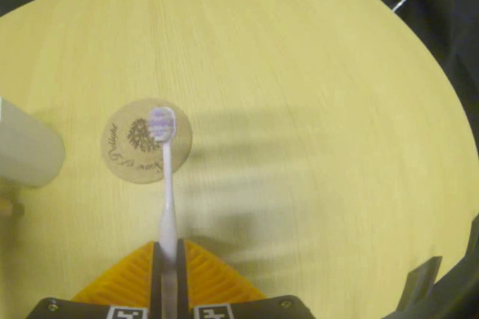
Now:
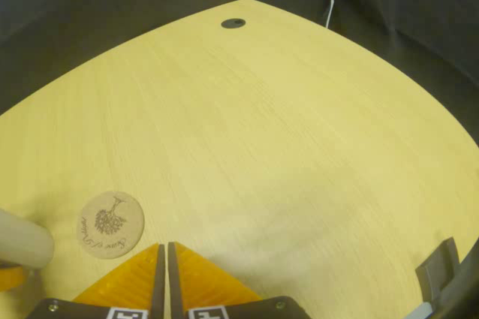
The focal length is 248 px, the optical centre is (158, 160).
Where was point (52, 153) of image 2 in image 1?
[85, 48]
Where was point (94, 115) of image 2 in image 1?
[144, 17]
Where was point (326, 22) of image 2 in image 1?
[394, 7]
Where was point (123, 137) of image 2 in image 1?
[177, 44]
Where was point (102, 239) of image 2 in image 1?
[135, 156]
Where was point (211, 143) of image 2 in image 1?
[278, 76]
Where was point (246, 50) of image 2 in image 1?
[320, 0]
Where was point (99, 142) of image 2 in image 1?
[147, 44]
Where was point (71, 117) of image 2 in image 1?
[115, 15]
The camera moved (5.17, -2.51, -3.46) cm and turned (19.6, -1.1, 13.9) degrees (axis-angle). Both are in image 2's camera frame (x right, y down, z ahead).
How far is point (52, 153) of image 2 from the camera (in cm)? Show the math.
In image 1: (85, 48)
Lens distortion: too large to triangulate
Depth ≈ 38.8 cm
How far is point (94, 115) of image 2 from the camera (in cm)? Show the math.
In image 1: (144, 17)
Lens distortion: too large to triangulate
Depth ≈ 40.7 cm
